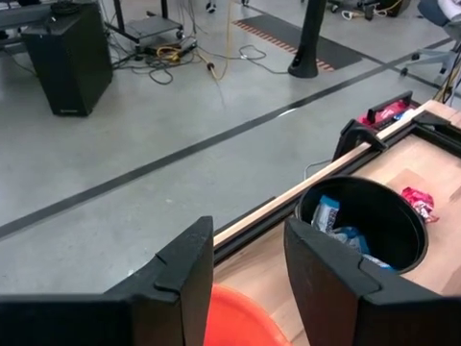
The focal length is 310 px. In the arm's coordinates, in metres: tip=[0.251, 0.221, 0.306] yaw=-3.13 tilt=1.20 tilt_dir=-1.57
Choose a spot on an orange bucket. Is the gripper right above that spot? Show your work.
Orange bucket: at (241, 326)
Where the gripper would land: below the picture
Error right in the picture ≈ 0.012 m
Error up in the picture ≈ 0.051 m
Picture right, in the arm's axes = (cos(yaw), sin(yaw)) = (cos(-3.13), sin(-3.13)) = (-1.000, -0.012)
Picture up, in the arm's axes = (-sin(yaw), cos(yaw)) = (0.012, -1.000)
Move = error right * picture right + error up * picture up = 0.012 * (-1.000, -0.012) + 0.051 * (0.012, -1.000) = (-0.011, -0.051) m
Target = tip + move = (0.251, 0.221) + (-0.011, -0.051) = (0.240, 0.170) m
Length of the move = sqrt((-0.011)^2 + (-0.051)^2) = 0.052 m
Lined up (within 0.02 m)? 0.052 >= 0.02, so no
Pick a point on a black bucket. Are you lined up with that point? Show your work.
Black bucket: at (376, 210)
Where the gripper would land: below the picture
Error right in the picture ≈ 0.205 m
Error up in the picture ≈ 0.218 m
Picture right, in the arm's axes = (cos(yaw), sin(yaw)) = (cos(-3.13), sin(-3.13)) = (-1.000, -0.012)
Picture up, in the arm's axes = (-sin(yaw), cos(yaw)) = (0.012, -1.000)
Move = error right * picture right + error up * picture up = 0.205 * (-1.000, -0.012) + 0.218 * (0.012, -1.000) = (-0.202, -0.220) m
Target = tip + move = (0.251, 0.221) + (-0.202, -0.220) = (0.049, 0.001) m
Length of the move = sqrt((-0.202)^2 + (-0.220)^2) = 0.299 m
Lined up (within 0.02 m)? 0.299 >= 0.02, so no
